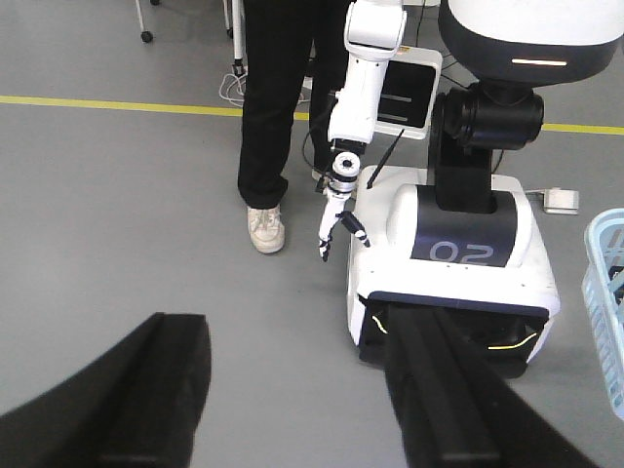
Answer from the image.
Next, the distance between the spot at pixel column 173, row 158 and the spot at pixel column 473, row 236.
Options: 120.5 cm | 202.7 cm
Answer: 120.5 cm
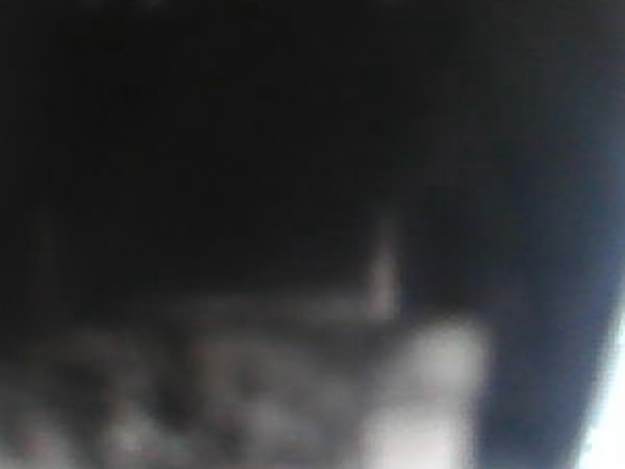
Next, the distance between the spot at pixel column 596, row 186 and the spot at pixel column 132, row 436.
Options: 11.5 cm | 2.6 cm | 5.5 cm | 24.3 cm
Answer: 2.6 cm
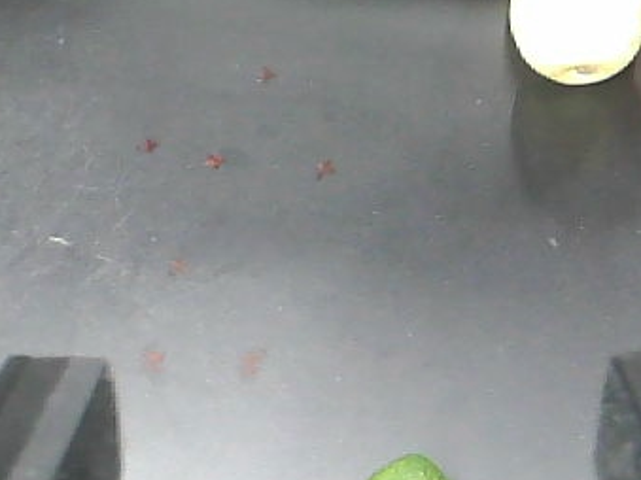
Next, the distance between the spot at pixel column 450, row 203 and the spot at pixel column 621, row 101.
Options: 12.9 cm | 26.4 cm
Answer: 12.9 cm
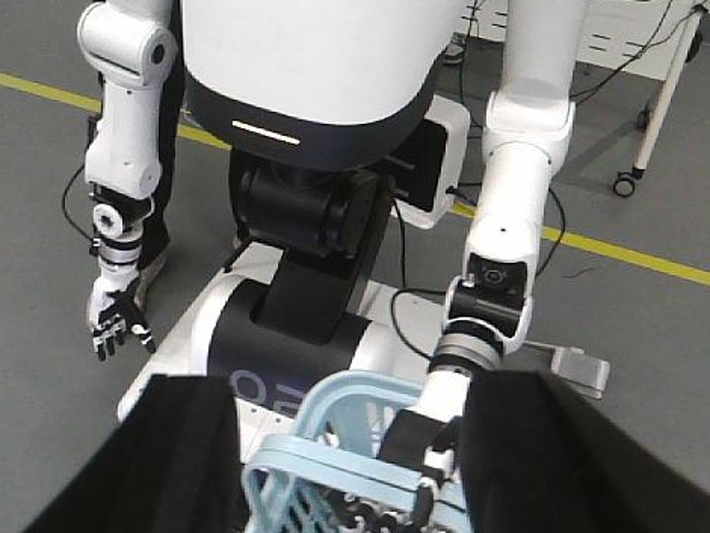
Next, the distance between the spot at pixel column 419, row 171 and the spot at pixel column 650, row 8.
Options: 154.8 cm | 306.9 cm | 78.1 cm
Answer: 78.1 cm
